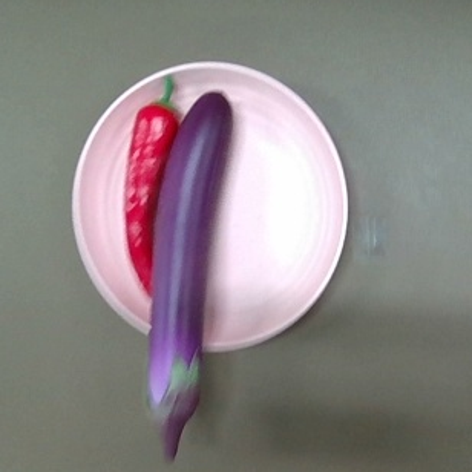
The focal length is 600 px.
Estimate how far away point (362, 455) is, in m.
0.45
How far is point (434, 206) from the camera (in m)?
0.42
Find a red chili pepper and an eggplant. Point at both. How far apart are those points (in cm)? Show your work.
Red chili pepper: at (155, 127), depth ~ 40.6 cm
Eggplant: at (199, 154), depth ~ 39.4 cm
Offset in the image plane ~ 3.9 cm
Depth offset = 40.6 - 39.4 = 1.2 cm
Straight-line distance = sqrt(offset in the image plane**2 + depth offset**2) = sqrt(3.9**2 + 1.2**2) = 4.1 cm
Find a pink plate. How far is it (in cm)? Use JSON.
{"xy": [281, 227], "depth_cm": 43.1}
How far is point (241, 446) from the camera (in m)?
0.46
